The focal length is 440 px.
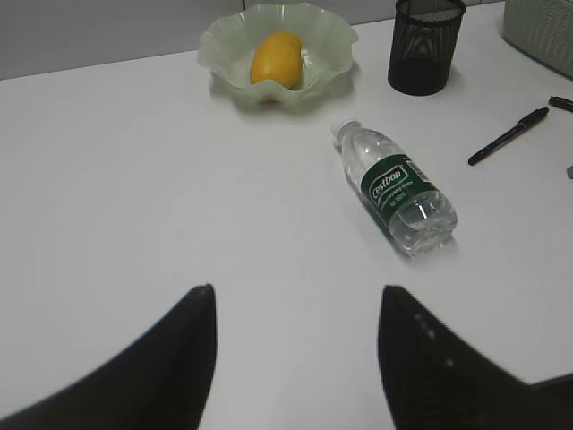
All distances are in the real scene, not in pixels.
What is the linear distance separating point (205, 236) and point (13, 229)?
0.203 meters

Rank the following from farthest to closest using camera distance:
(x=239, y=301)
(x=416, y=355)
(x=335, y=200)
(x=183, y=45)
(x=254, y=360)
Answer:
1. (x=183, y=45)
2. (x=335, y=200)
3. (x=239, y=301)
4. (x=254, y=360)
5. (x=416, y=355)

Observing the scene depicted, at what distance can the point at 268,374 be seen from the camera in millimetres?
349

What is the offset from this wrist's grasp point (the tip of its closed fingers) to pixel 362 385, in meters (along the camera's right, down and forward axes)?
(0.056, 0.110, 0.220)

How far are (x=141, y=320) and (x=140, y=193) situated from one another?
0.155m

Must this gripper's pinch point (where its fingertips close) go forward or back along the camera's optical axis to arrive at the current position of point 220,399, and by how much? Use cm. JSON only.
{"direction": "forward", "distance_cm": 21.9}

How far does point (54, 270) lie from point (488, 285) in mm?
402

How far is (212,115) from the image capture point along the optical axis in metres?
0.576

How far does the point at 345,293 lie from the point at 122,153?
0.319 m

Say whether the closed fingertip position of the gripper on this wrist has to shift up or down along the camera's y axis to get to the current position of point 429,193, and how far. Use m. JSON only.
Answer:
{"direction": "up", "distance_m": 0.038}

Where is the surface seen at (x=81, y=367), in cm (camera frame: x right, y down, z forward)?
(-16.7, 13.6, 36.2)

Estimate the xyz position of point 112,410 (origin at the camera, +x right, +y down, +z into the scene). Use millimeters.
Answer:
(-26, 31, 65)

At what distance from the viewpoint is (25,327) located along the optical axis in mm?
388

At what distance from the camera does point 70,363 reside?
1.195ft

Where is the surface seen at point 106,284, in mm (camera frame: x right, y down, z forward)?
(-168, 78, 413)

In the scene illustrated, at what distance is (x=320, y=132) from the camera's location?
54.2 centimetres

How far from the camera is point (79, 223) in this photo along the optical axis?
1.523 feet

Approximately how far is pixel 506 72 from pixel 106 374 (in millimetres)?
654

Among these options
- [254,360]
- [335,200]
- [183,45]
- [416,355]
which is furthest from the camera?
[183,45]

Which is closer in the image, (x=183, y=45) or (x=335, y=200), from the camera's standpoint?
(x=335, y=200)

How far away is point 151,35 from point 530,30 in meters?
0.531

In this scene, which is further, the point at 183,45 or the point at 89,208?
the point at 183,45

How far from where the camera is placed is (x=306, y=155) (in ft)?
1.691

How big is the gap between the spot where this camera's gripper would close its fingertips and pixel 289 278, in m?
0.289

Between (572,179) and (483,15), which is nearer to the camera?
(572,179)

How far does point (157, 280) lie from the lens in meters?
0.412

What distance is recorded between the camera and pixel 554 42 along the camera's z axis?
0.573 meters
